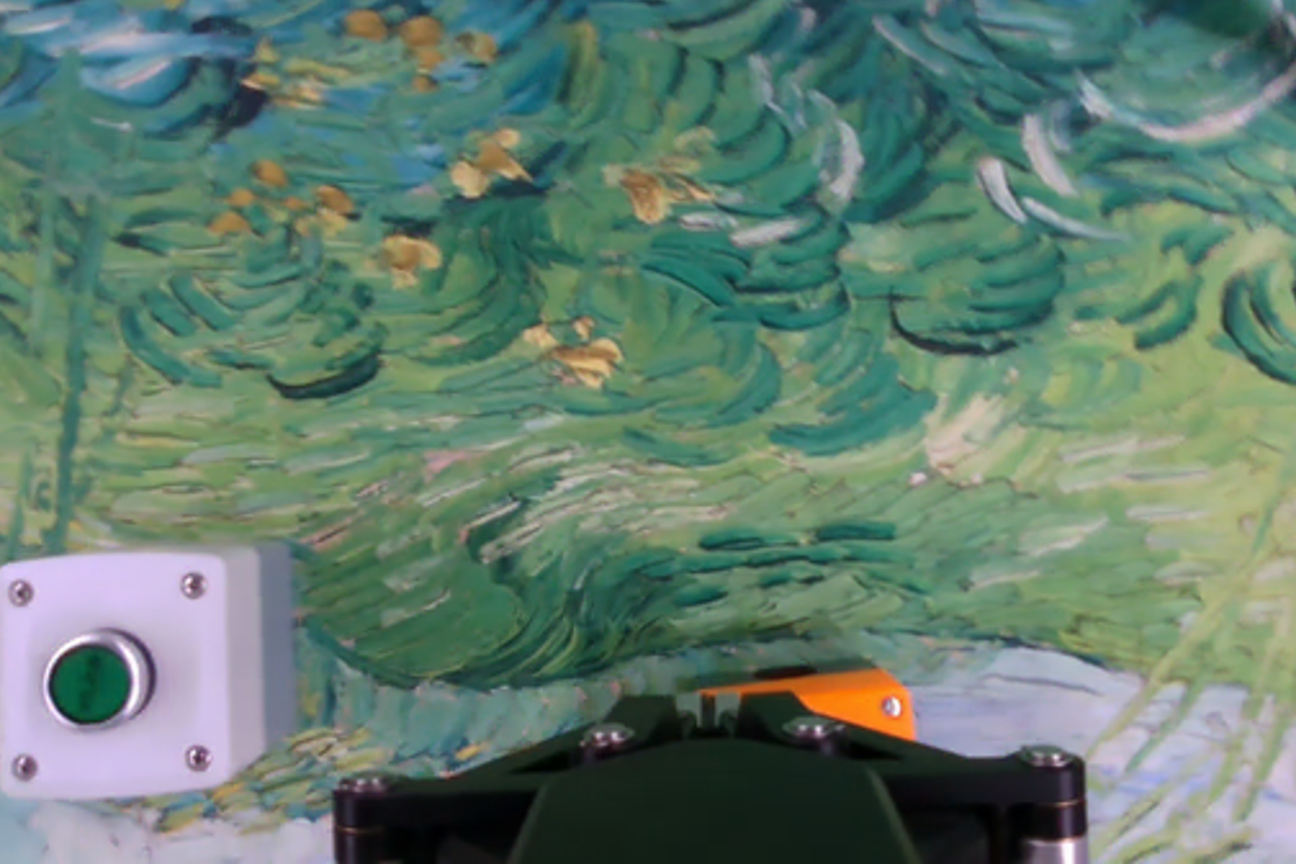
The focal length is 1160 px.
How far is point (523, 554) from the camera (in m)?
0.441
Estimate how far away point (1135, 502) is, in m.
0.456
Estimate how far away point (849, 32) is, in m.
0.457
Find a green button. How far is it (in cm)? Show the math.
Location: (93, 682)
Edges: (50, 685), (132, 685)
Size in the image = 132 - 50 = 82 px
True size ≈ 2.4 cm
Distance from the camera = focal length × true size / size in the image = 1160 × 2.4 / 82 = 34.0 cm
